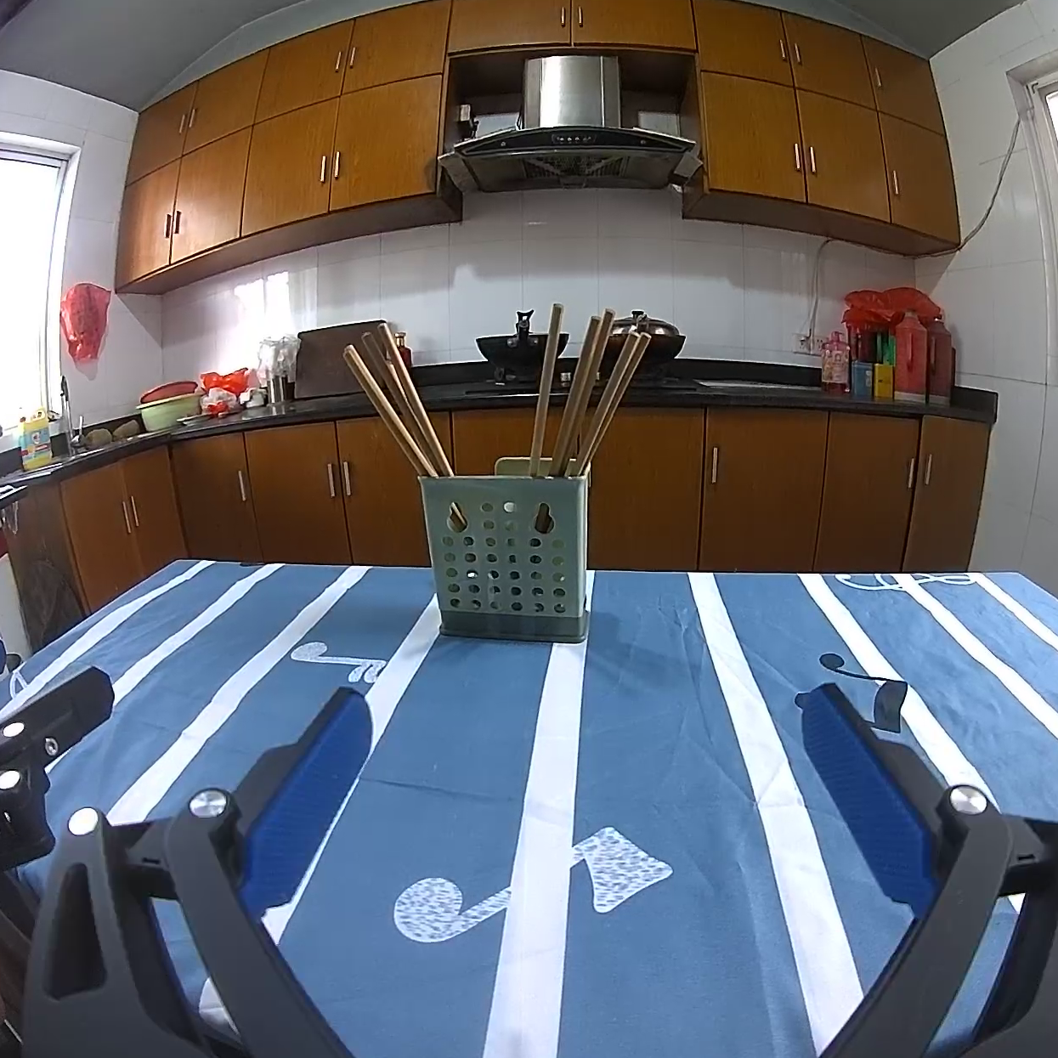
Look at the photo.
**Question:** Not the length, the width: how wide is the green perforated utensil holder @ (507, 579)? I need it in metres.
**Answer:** 0.129 m

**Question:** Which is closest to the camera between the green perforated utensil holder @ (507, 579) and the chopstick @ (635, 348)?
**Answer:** the chopstick

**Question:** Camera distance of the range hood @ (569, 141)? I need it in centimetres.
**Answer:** 129.7 cm

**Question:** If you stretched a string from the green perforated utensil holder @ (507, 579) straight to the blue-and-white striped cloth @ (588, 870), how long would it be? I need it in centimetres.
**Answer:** 24.9 cm

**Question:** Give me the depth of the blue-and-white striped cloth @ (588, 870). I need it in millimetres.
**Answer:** 221 mm

